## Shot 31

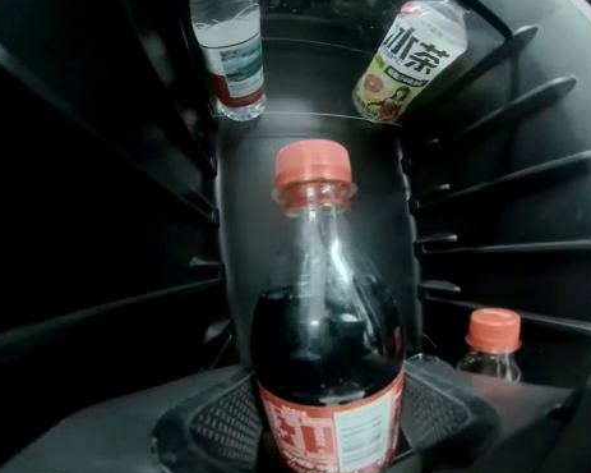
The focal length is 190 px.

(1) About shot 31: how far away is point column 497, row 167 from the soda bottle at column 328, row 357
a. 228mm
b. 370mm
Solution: a.
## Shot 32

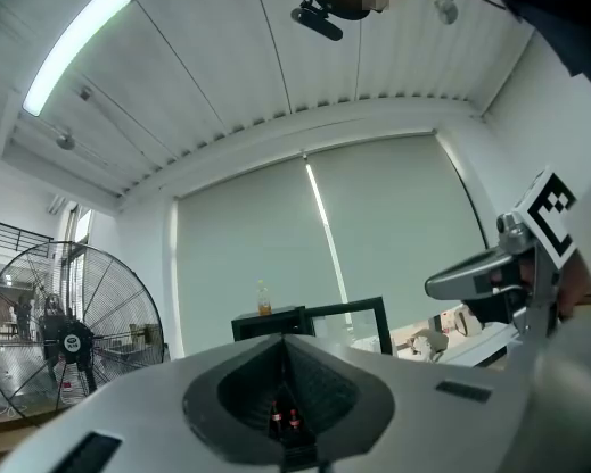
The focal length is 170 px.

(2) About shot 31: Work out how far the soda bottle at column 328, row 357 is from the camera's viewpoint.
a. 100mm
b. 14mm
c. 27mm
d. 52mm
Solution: d.
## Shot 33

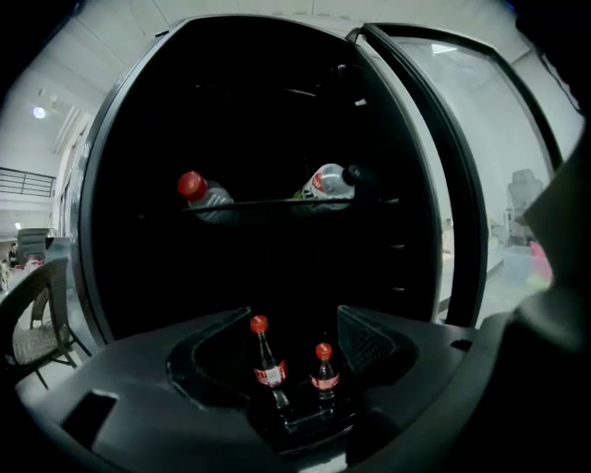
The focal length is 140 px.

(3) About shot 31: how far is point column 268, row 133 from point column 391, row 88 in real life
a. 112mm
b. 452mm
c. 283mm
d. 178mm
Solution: d.
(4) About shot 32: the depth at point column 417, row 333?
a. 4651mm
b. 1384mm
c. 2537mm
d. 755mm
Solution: b.
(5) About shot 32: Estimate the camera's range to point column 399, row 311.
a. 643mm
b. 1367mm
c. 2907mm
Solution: b.
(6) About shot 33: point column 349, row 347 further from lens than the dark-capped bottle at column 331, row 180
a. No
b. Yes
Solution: a.
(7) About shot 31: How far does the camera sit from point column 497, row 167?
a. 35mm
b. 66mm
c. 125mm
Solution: c.
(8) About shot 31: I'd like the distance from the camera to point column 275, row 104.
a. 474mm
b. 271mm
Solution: b.
